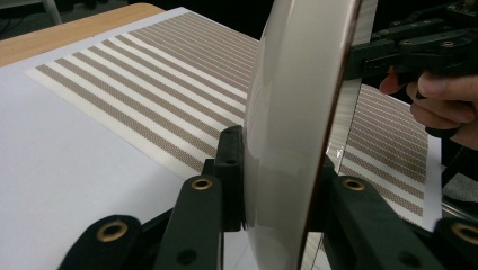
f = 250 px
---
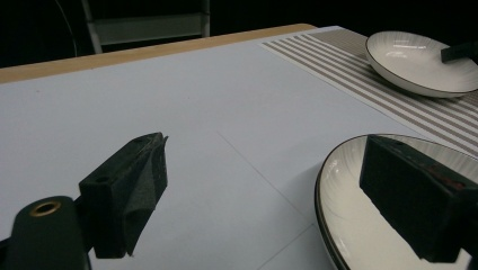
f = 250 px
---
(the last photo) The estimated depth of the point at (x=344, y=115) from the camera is 322 millimeters.
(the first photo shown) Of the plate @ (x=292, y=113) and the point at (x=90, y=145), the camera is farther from the point at (x=90, y=145).
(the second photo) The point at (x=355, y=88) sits 382 millimeters from the camera.
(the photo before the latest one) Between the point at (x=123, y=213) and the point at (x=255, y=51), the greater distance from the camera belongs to the point at (x=255, y=51).
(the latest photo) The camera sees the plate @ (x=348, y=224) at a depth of 184 millimeters.
